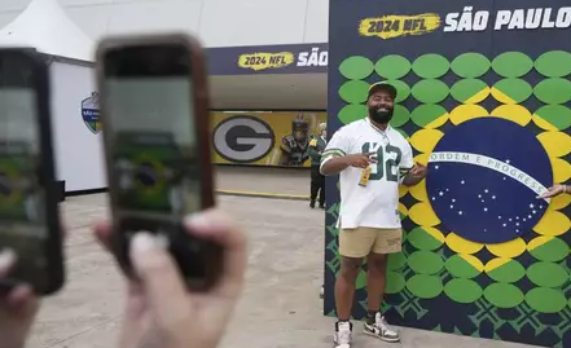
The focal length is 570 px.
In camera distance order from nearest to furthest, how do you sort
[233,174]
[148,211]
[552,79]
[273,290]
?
1. [148,211]
2. [552,79]
3. [273,290]
4. [233,174]

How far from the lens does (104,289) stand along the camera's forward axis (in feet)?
16.7

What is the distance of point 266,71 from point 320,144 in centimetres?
469

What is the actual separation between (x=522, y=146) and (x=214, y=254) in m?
3.64

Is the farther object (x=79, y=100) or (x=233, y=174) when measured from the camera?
(x=233, y=174)

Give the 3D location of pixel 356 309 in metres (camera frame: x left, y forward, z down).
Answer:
(-0.55, 4.38, 1.05)

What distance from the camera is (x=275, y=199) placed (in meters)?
12.2

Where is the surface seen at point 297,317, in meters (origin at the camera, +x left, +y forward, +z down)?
(-0.09, 4.41, 1.12)

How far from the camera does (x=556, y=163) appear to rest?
3798 millimetres

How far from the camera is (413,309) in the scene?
4.21 meters

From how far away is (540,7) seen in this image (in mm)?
3832

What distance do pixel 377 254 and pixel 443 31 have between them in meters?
1.64

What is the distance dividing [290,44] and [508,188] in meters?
11.2

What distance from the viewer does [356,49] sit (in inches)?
171

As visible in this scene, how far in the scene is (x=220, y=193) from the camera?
13.2 m

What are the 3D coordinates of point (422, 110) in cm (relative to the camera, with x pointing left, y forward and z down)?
(-99, 415, -46)

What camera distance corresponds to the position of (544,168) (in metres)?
3.83

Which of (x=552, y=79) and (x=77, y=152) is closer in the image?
(x=552, y=79)

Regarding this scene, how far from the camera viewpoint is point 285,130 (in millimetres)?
18479

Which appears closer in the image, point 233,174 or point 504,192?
point 504,192

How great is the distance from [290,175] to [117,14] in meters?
7.09

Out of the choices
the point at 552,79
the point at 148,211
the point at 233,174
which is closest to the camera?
the point at 148,211

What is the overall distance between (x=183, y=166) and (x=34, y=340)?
3656 millimetres
